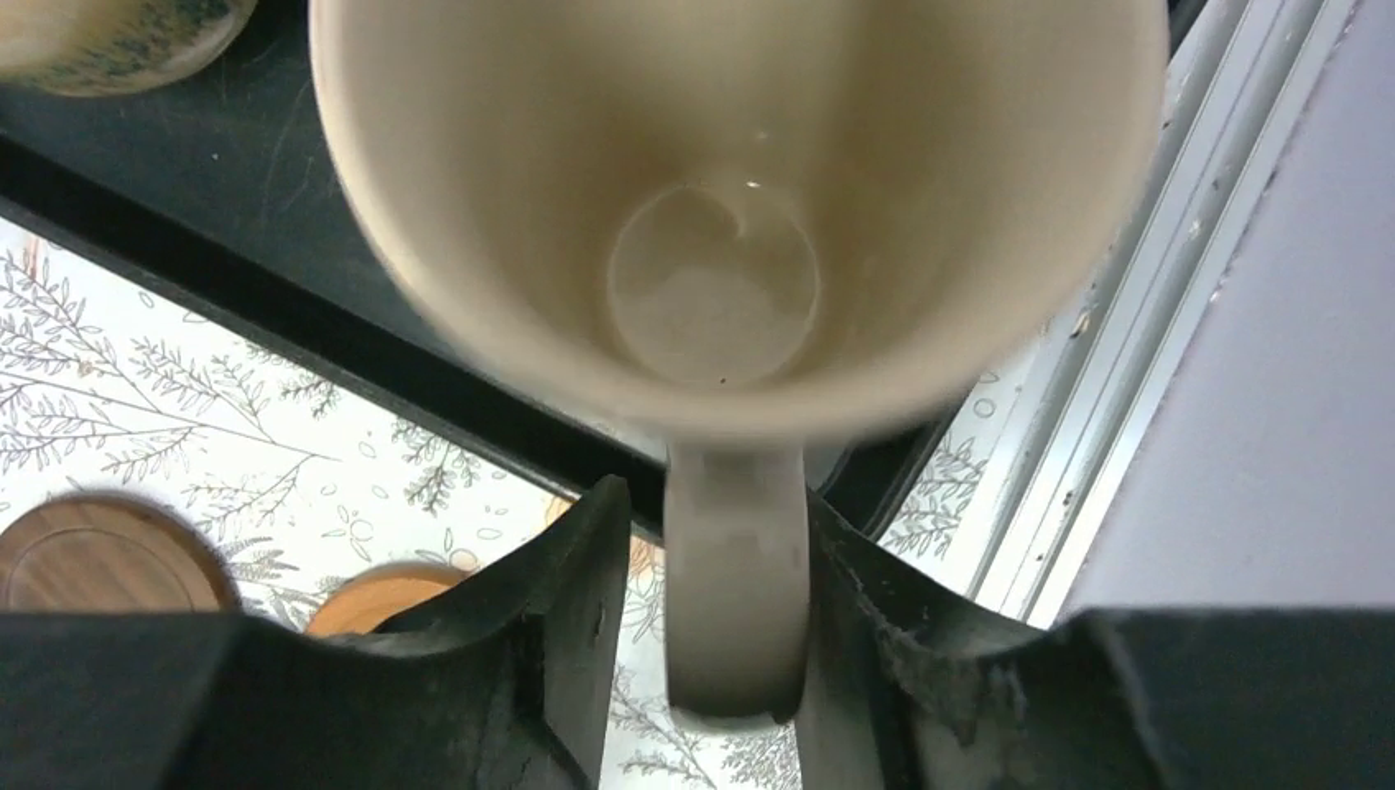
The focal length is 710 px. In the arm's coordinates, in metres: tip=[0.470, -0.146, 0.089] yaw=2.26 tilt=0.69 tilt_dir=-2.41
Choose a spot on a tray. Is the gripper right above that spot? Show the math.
Tray: pixel (171, 180)
Where the gripper would land: (700, 490)
Offset right in the image: about -0.171 m
Offset up in the image: about 0.074 m
Image right, in the arm's axes = (cos(yaw), sin(yaw)) = (cos(2.26), sin(2.26)) = (-0.636, 0.772)
Image up, in the arm's axes = (-sin(yaw), cos(yaw)) = (-0.772, -0.636)
Move = offset right * image right + offset up * image up = -0.171 * (-0.636, 0.772) + 0.074 * (-0.772, -0.636) = (0.052, -0.179) m
Target = tip + move = (0.470, -0.146) + (0.052, -0.179) = (0.522, -0.325) m
Distance to move = sqrt(0.052^2 + (-0.179)^2) = 0.186 m
Lined up (within 0.02 m)? 0.186 >= 0.02, so no
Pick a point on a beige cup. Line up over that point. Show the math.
Beige cup: pixel (729, 213)
Where the gripper would land: (700, 490)
Offset right in the image: about 0.006 m
Offset up in the image: about 0.059 m
Image right, in the arm's axes = (cos(yaw), sin(yaw)) = (cos(2.26), sin(2.26)) = (-0.636, 0.772)
Image up, in the arm's axes = (-sin(yaw), cos(yaw)) = (-0.772, -0.636)
Move = offset right * image right + offset up * image up = 0.006 * (-0.636, 0.772) + 0.059 * (-0.772, -0.636) = (-0.049, -0.033) m
Target = tip + move = (0.470, -0.146) + (-0.049, -0.033) = (0.421, -0.179) m
Distance to move = sqrt((-0.049)^2 + (-0.033)^2) = 0.059 m
Lined up already (within 0.02 m)? 0.059 >= 0.02, so no
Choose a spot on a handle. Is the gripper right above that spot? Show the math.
Handle: pixel (724, 550)
Where the gripper would land: (700, 490)
Offset right in the image: about 0.006 m
Offset up in the image: about 0.008 m, ignoring height (the point only appears below the landing spot because of the viewpoint)
Image right, in the arm's axes = (cos(yaw), sin(yaw)) = (cos(2.26), sin(2.26)) = (-0.636, 0.772)
Image up, in the arm's axes = (-sin(yaw), cos(yaw)) = (-0.772, -0.636)
Move = offset right * image right + offset up * image up = 0.006 * (-0.636, 0.772) + 0.008 * (-0.772, -0.636) = (-0.010, 0.000) m
Target = tip + move = (0.470, -0.146) + (-0.010, 0.000) = (0.460, -0.146) m
Distance to move = sqrt((-0.010)^2 + 0.000^2) = 0.010 m
Lined up (within 0.02 m)? 0.010 < 0.02, so yes
